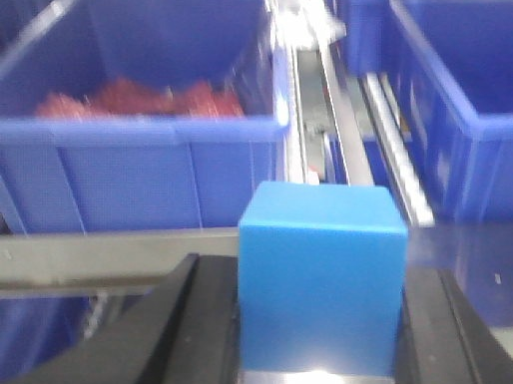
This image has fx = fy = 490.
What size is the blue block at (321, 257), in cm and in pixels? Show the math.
True size ≈ 4.4 cm
Opposite edges: (317, 368), (325, 185)
Size in the image = √((325 − 317)² + (368 − 185)²) = 183 px
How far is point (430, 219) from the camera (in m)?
0.656
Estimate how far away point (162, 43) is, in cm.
90.4
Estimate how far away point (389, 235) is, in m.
0.097
